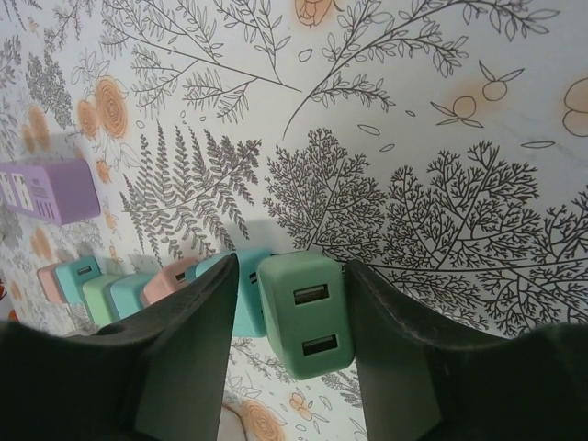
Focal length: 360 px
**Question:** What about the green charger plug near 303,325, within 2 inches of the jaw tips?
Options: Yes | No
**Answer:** Yes

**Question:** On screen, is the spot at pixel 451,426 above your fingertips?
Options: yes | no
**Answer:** no

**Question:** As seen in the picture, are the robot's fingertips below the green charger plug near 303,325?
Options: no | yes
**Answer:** no

